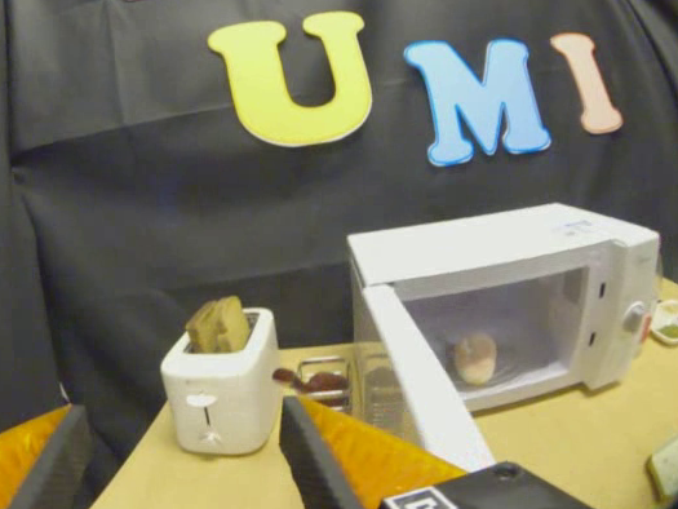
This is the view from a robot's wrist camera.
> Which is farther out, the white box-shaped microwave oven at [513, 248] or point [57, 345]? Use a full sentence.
Given the white box-shaped microwave oven at [513, 248] and point [57, 345], the farther one from the lens is point [57, 345].
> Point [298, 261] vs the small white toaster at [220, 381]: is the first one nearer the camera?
No
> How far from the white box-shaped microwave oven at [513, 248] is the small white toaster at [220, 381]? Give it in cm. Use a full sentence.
The small white toaster at [220, 381] and the white box-shaped microwave oven at [513, 248] are 43.3 cm apart.
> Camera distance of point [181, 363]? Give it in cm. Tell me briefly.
The range from the camera to point [181, 363] is 49.5 cm.
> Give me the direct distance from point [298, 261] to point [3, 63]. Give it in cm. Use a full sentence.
In the real scene, point [298, 261] and point [3, 63] are separated by 86.3 cm, point to point.
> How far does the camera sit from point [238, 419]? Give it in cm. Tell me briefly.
Point [238, 419] is at a depth of 50.1 cm.
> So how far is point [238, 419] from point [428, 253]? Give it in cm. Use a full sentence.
The actual distance between point [238, 419] and point [428, 253] is close to 36.1 cm.
